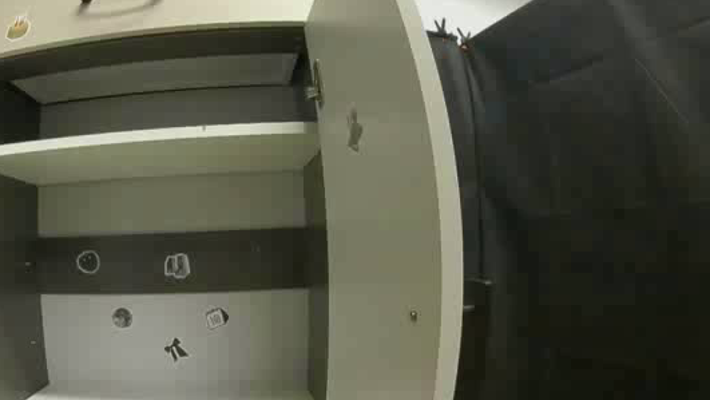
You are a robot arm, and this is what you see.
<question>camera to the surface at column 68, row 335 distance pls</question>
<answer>From the look of it, the surface at column 68, row 335 is 60 cm from the camera.</answer>
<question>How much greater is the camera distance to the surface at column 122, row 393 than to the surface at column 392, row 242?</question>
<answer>Relative to the camera, the surface at column 122, row 393 is deeper than the surface at column 392, row 242 by 27 cm.</answer>
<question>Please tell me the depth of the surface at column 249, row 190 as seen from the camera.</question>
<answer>Seen from the camera, the surface at column 249, row 190 lies at a depth of 74 cm.</answer>
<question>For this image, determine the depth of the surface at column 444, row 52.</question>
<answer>The surface at column 444, row 52 is at a depth of 135 cm.</answer>
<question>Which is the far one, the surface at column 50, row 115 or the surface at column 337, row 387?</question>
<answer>Measured from the camera, the farther of the surface at column 50, row 115 and the surface at column 337, row 387 is the surface at column 50, row 115.</answer>
